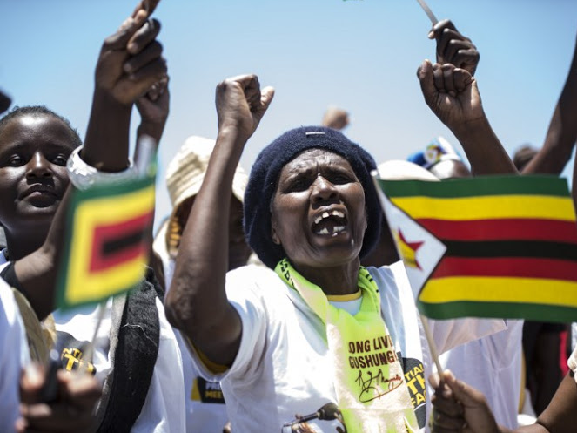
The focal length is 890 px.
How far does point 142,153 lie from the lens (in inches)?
99.3

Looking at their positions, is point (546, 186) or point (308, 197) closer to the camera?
point (546, 186)

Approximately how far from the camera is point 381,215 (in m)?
3.94

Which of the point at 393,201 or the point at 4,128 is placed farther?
the point at 4,128

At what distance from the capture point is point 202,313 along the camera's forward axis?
2.82 m

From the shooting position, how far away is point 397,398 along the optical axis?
3194 millimetres

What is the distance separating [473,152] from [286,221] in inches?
33.5

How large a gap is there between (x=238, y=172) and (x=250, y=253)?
0.56 m

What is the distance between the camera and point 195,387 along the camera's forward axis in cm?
483

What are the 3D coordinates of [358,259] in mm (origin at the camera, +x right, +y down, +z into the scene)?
(289, 177, 3700)

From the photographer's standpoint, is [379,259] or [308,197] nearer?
[308,197]

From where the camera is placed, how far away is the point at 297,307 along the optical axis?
337 cm

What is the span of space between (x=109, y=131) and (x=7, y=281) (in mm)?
594

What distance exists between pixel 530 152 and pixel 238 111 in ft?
17.0

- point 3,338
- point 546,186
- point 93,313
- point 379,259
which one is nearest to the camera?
point 3,338

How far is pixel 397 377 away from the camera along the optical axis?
326 centimetres

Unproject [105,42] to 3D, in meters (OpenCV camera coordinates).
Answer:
(-0.54, -0.51, 2.63)

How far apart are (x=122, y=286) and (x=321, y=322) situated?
3.44 ft

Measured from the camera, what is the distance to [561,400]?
323cm

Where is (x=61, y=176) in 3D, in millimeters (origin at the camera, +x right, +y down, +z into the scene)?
(-918, -162, 3609)

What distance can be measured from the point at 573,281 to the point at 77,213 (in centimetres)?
156

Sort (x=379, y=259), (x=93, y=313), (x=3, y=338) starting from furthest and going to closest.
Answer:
(x=379, y=259), (x=93, y=313), (x=3, y=338)

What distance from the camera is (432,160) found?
6.81 meters
